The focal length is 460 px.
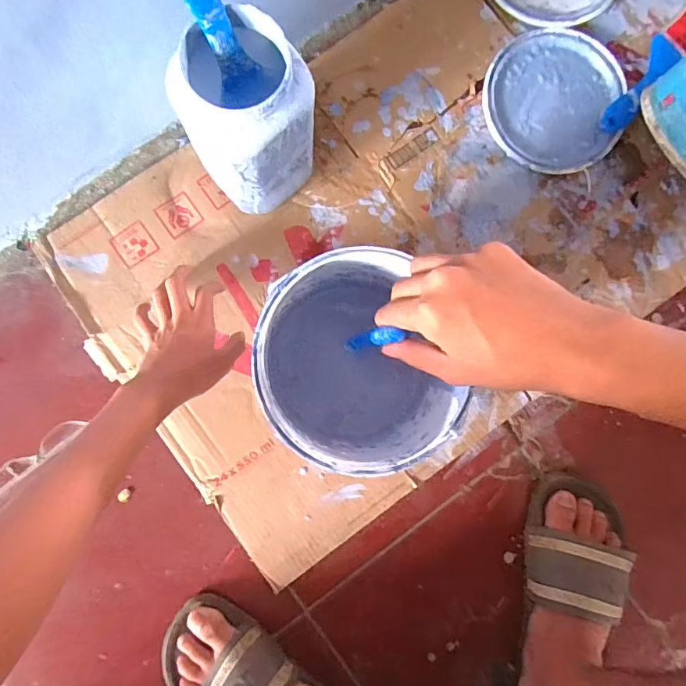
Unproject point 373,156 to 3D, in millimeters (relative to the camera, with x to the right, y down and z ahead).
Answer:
(37, -227, 561)

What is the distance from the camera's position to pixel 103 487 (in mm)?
335

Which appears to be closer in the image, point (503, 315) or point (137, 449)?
point (503, 315)

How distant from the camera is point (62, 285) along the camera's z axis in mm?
523

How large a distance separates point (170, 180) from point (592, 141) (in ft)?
1.712

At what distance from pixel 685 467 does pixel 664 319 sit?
0.190 metres

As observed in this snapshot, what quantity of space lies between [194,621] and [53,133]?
524 mm

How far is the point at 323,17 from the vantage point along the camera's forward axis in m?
0.557

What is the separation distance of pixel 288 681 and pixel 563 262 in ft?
1.878

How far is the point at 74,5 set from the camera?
0.337 metres

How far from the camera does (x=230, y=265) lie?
1.777ft

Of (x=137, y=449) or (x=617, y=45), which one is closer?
(x=137, y=449)

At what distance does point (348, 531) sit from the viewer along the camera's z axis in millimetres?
547

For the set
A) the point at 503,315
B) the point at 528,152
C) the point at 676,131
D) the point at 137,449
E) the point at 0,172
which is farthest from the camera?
the point at 528,152

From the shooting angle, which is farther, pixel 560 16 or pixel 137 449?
pixel 560 16

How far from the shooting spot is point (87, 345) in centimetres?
52.2

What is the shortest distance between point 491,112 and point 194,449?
53.8 cm

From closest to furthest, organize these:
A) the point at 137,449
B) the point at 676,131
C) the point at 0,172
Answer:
1. the point at 137,449
2. the point at 0,172
3. the point at 676,131

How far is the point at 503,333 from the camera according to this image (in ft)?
0.868

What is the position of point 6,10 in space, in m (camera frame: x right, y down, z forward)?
(-0.231, -0.228, 0.309)

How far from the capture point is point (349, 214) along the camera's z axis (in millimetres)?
555

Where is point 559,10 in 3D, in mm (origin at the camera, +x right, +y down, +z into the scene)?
(274, -421, 586)

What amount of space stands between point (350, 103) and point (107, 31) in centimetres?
28.1
